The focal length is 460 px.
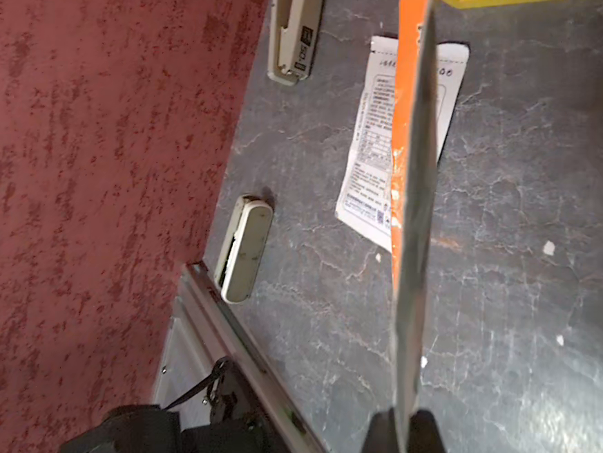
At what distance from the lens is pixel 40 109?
0.590 meters

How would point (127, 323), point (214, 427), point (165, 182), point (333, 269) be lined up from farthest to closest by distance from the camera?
point (127, 323)
point (165, 182)
point (214, 427)
point (333, 269)

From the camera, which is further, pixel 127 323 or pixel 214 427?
pixel 127 323

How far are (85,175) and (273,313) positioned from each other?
0.307m

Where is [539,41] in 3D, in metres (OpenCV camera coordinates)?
(0.137, -0.100, 0.240)

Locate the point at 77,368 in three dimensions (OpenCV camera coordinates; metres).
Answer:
(-0.284, 0.170, 0.717)

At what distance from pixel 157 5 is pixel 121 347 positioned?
0.434 m

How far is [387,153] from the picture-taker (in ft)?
1.128

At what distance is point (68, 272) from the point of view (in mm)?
667

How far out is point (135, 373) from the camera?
75.7 centimetres

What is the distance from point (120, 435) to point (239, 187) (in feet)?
0.909

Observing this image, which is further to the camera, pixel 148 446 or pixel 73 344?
pixel 73 344

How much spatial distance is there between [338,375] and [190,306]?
35.0 centimetres

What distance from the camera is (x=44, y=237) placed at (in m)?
0.640

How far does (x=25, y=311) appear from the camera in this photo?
662 millimetres

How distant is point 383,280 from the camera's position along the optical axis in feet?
1.138

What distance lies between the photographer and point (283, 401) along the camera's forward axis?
45.9 centimetres
